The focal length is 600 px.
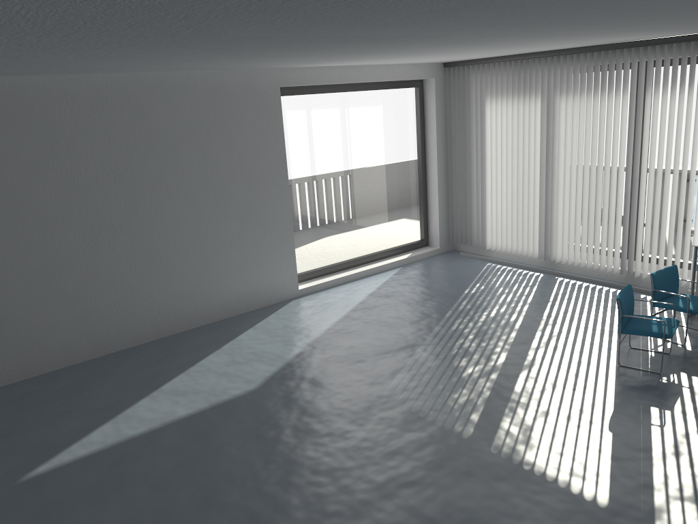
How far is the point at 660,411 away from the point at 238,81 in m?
5.99

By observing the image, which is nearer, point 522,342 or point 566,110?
point 522,342

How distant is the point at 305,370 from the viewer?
21.1ft

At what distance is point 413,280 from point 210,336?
3.25m

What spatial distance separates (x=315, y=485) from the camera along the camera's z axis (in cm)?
452

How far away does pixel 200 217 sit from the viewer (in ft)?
25.3

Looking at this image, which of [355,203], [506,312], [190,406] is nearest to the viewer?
[190,406]

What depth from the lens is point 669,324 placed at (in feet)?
19.5

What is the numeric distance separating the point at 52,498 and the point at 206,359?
98.3 inches

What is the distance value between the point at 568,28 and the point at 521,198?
14.7 ft

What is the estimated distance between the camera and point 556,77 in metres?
8.48

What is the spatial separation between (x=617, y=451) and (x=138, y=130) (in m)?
5.91

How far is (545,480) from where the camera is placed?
4388 mm

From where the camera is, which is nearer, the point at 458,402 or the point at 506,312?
the point at 458,402

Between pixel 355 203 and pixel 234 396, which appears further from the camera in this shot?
pixel 355 203

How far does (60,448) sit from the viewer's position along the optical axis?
526 cm

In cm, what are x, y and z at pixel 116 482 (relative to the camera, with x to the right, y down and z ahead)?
(-182, 172, 472)

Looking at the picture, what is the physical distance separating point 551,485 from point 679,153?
5068 mm

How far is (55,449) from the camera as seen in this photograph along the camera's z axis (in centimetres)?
524

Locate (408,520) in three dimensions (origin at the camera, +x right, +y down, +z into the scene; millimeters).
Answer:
(403, 1742, 4082)

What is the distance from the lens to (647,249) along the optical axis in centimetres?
803

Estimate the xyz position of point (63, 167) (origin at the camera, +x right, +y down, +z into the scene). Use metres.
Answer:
(-3.12, -1.03, 6.59)

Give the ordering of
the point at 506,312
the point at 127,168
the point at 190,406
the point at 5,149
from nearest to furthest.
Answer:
the point at 190,406 → the point at 5,149 → the point at 127,168 → the point at 506,312
